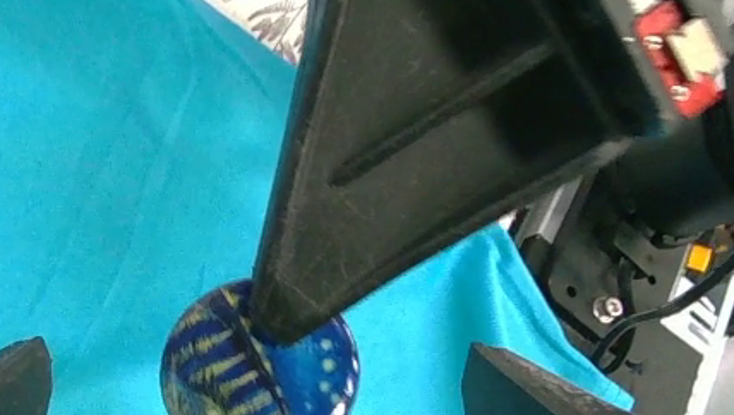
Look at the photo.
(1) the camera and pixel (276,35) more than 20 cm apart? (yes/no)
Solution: Yes.
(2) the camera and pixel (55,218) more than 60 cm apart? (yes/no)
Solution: No.
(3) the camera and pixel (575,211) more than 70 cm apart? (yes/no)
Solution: No.
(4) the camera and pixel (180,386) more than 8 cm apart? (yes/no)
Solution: Yes.
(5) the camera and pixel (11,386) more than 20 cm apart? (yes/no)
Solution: No.
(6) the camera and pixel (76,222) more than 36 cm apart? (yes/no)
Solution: No.
